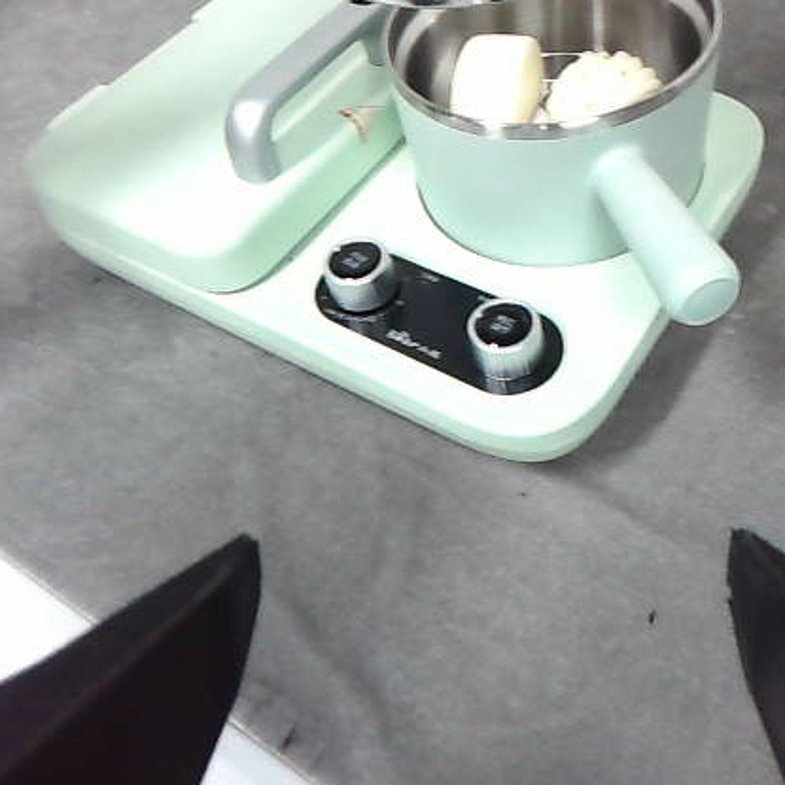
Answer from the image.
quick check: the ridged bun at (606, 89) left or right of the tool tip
Right for the ridged bun at (606, 89).

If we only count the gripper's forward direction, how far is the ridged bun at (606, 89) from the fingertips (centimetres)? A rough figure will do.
It's 32 cm.

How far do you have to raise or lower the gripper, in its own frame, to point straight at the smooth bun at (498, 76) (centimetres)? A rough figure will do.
Shift 5 cm up.

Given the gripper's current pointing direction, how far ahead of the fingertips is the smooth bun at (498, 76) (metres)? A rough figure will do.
0.33 m ahead.

